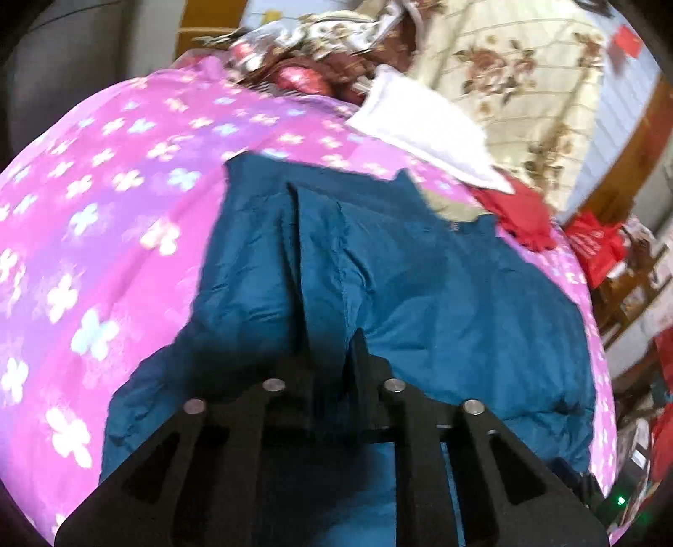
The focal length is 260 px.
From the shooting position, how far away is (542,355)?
0.160 metres

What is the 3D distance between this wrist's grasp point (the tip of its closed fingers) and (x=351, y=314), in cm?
1.8

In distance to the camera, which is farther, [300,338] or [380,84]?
[380,84]

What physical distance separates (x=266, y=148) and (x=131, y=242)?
228 millimetres

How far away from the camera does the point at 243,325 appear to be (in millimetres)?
130

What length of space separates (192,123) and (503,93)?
2.994 ft

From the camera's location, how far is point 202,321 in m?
0.128

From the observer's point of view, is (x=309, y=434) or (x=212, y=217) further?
(x=212, y=217)

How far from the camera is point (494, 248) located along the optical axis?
0.995 ft

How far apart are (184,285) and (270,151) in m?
0.233

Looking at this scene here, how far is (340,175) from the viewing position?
28.5cm

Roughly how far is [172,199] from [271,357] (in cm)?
19.7

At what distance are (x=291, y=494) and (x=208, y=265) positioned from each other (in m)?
0.143

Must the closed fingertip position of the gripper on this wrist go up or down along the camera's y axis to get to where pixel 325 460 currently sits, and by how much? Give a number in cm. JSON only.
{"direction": "down", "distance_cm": 6.8}

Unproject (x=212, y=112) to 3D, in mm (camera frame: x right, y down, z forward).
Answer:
(-212, -285, 353)

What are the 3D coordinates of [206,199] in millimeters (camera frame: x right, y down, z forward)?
(-127, -76, 232)

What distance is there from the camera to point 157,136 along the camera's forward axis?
26.9cm

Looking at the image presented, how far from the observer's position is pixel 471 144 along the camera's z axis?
534 millimetres

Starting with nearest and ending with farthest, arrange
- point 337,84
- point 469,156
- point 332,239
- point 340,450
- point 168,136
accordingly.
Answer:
point 340,450 < point 332,239 < point 168,136 < point 469,156 < point 337,84

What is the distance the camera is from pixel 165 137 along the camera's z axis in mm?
272

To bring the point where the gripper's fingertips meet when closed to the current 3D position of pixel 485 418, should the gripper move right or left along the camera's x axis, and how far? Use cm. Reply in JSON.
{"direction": "right", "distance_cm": 4.5}

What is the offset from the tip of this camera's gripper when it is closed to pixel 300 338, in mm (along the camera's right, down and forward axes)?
(-17, -2, 1)

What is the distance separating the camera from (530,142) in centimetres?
67.3

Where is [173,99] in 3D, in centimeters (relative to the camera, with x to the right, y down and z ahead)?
(-29.6, -32.7, 33.1)

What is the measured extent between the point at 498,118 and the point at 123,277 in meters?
1.059

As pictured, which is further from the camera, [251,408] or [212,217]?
[212,217]

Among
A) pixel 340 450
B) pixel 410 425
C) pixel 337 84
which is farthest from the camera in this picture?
pixel 337 84
